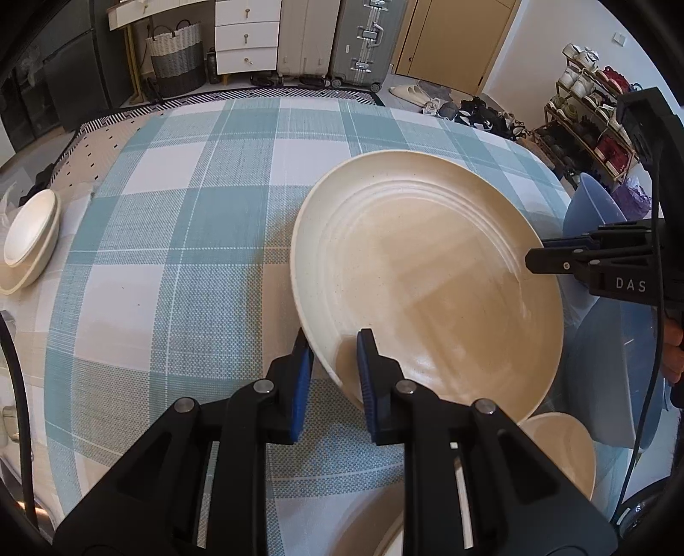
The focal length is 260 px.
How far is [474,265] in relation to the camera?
198 millimetres

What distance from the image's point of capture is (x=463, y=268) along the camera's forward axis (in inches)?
7.71

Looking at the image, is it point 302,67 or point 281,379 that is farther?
point 302,67

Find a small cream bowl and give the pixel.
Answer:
(560, 445)

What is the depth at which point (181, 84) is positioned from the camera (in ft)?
4.34

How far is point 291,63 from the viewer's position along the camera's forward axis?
1428 millimetres

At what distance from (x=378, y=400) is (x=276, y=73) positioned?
2112 millimetres

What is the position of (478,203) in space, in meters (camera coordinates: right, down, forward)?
(0.135, -0.060, 0.212)

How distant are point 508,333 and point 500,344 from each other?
0.039ft

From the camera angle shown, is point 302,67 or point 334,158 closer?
point 334,158

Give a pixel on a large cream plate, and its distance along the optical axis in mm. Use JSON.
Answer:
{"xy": [428, 274], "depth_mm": 189}

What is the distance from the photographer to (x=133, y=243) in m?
0.19

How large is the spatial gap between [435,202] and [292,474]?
23.6 centimetres

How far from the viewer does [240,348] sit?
16.5cm

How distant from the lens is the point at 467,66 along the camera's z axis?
1.94 meters

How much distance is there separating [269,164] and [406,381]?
0.824ft

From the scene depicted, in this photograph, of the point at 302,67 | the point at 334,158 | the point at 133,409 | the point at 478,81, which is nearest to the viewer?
the point at 133,409

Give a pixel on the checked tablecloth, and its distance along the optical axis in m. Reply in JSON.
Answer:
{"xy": [180, 240], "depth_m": 0.197}

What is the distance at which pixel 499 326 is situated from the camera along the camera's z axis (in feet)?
0.56

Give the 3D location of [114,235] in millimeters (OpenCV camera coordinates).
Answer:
(-212, -32, 186)
